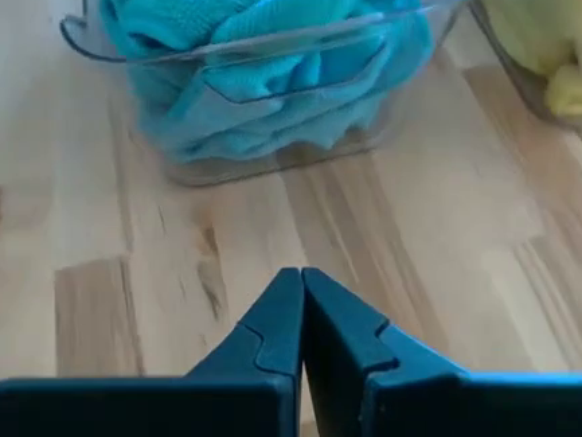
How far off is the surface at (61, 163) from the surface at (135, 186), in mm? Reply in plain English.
It's about 52 mm.
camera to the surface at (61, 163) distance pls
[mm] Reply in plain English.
Roughly 257 mm from the viewpoint.
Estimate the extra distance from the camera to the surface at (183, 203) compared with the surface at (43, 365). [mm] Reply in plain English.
41 mm more distance.
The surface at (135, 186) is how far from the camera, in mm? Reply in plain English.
The surface at (135, 186) sits about 250 mm away.
